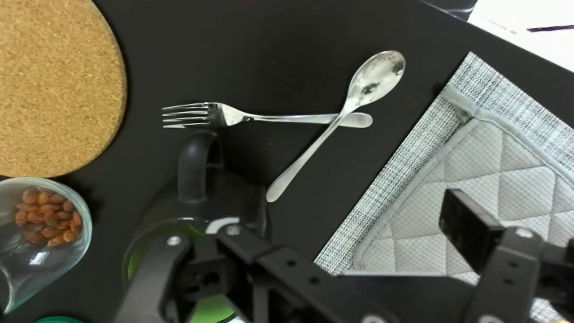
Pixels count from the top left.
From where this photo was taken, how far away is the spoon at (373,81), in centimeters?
27.2 cm
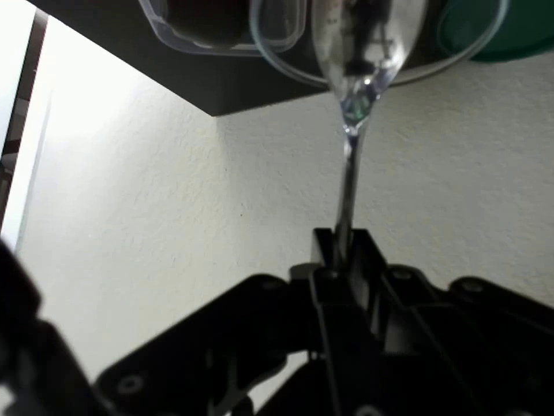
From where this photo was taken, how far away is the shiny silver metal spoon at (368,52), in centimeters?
14.7 cm
